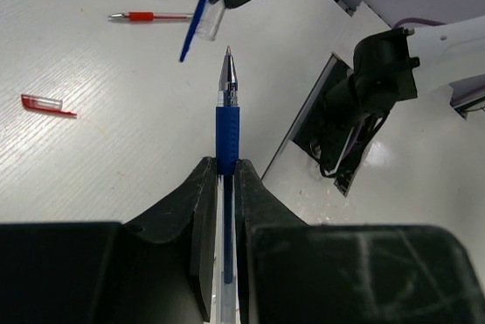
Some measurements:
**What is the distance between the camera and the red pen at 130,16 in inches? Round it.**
approx. 16 inches

